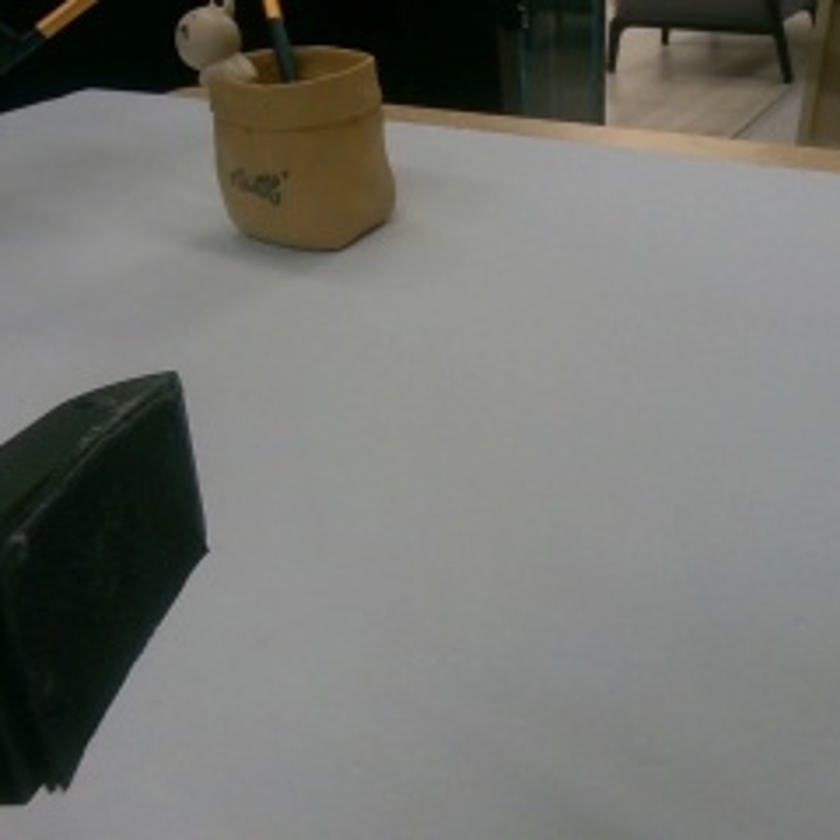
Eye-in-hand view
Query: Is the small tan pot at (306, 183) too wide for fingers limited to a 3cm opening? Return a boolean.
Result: true
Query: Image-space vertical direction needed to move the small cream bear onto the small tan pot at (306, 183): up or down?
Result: down
